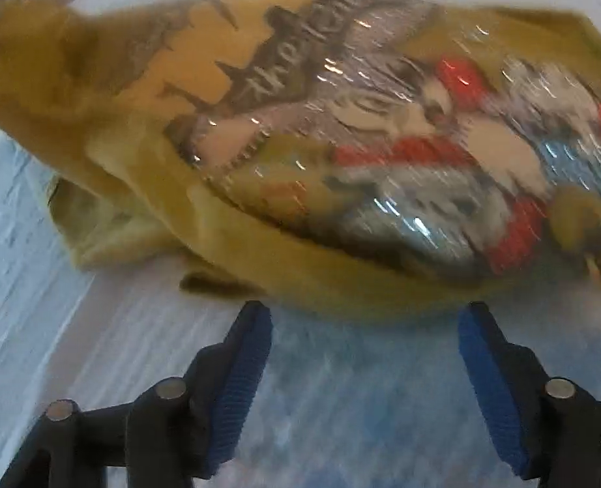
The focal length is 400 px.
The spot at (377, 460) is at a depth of 14.1 cm.
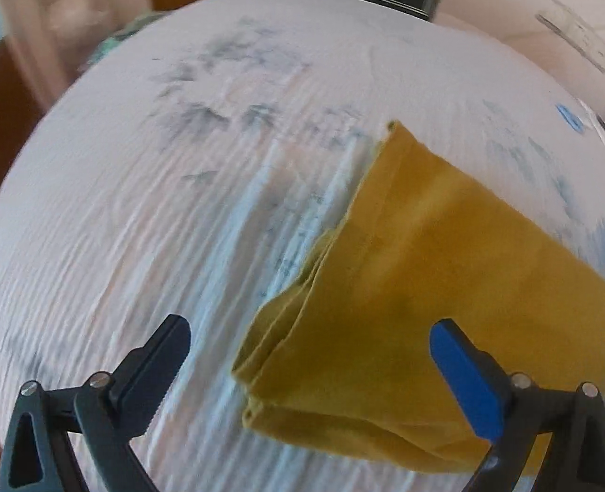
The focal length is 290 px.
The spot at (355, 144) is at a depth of 21.6 cm.
